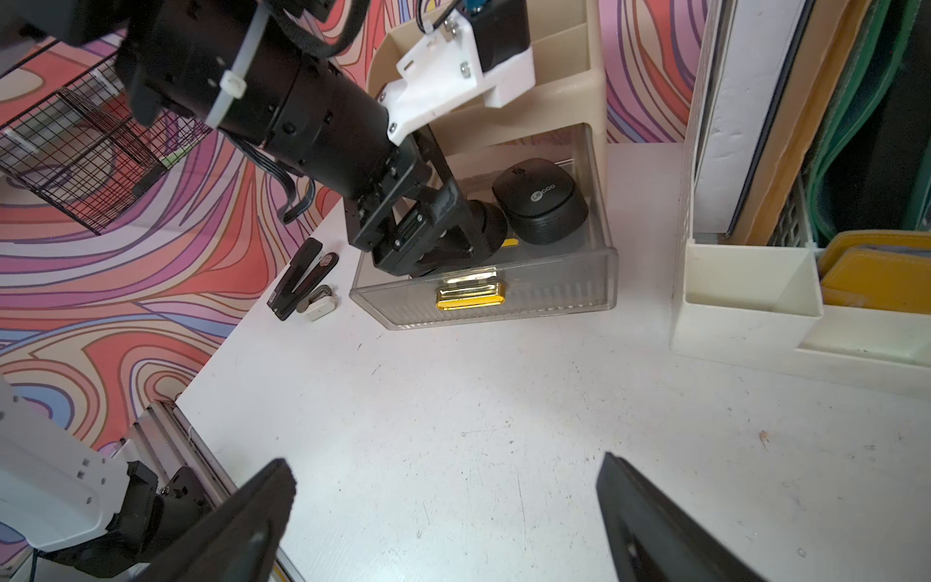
gripper axis vs the drawer at pixel (x=553, y=297): inside 0.031 m?
no

Compute the distance along the gripper's forward axis from the finger tips to the drawer at pixel (x=553, y=297). Answer in m.
0.147 m

